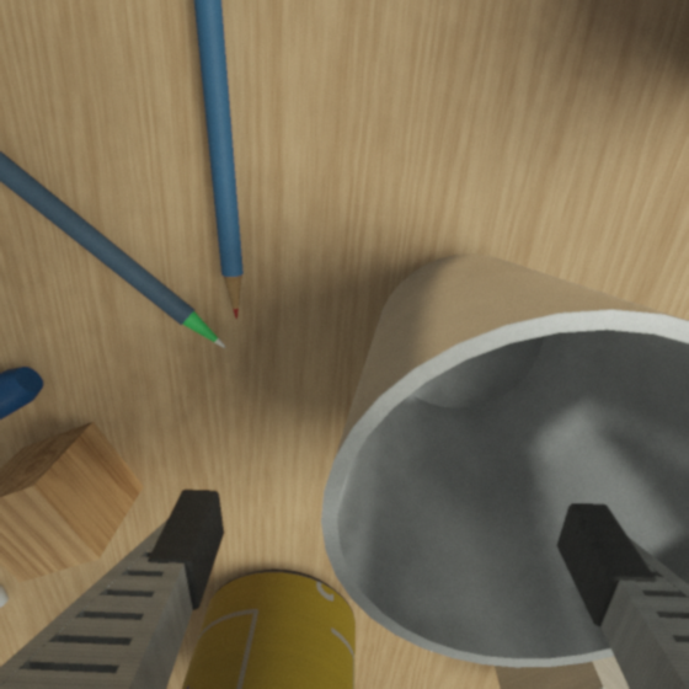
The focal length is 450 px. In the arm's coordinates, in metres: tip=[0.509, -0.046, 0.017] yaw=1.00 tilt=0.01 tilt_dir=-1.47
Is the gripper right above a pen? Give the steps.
Pen: pixel (220, 142)
Where the gripper would land: (385, 441)
Gap right in the image ≈ -0.049 m
Gap up in the image ≈ 0.079 m
Image right, in the arm's axes = (cos(yaw), sin(yaw)) = (cos(1.00), sin(1.00)) = (0.540, 0.841)
Image up, in the arm's axes = (-sin(yaw), cos(yaw)) = (-0.841, 0.540)
Move = gap right × image right + gap up × image up = -0.049 × (0.540, 0.841) + 0.079 × (-0.841, 0.540) = (-0.093, 0.001) m
Goal = tip + move = (0.509, -0.046) + (-0.093, 0.001) = (0.416, -0.045) m
Length of the move = √((-0.093)² + 0.001²) = 0.093 m
Lined up (within 0.02 m)? 0.093 ≥ 0.02, so no
